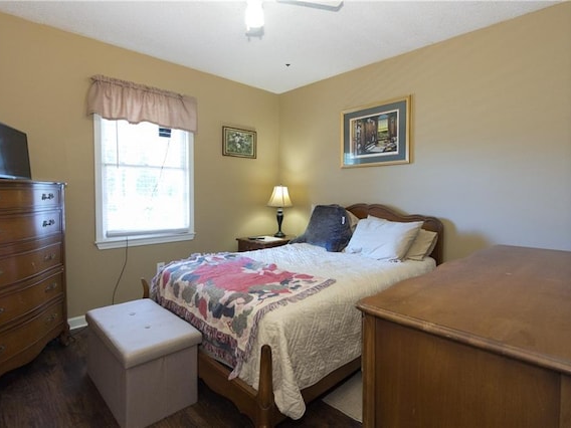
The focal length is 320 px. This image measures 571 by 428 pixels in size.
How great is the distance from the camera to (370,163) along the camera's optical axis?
353cm

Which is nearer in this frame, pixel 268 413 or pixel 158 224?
pixel 268 413

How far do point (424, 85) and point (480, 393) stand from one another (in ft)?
9.96

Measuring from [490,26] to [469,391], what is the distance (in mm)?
3062

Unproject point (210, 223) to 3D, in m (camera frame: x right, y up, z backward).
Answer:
(-0.90, -0.11, -3.86)

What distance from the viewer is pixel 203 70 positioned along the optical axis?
3.66 metres

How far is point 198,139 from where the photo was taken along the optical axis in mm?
3689

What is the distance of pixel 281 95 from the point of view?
14.7 ft

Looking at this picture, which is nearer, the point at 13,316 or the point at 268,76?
the point at 13,316

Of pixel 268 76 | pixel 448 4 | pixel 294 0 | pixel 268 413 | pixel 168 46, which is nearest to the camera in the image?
pixel 268 413

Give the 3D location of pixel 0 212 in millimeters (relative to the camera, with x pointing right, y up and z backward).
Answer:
(-1693, 9, -1890)

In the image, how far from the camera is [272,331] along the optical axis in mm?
1535

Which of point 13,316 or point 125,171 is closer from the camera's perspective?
point 13,316

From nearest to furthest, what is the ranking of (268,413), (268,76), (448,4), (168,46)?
(268,413)
(448,4)
(168,46)
(268,76)

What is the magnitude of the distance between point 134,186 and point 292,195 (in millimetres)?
1979

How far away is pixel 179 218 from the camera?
11.9ft

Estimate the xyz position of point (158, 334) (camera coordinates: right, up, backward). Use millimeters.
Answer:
(-706, -666, -1779)

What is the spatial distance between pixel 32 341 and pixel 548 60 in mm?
4183

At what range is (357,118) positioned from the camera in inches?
142

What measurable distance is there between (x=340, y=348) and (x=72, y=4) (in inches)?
120

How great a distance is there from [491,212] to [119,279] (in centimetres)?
350

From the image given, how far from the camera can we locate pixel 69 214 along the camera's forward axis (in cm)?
287

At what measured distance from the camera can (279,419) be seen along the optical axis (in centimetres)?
157
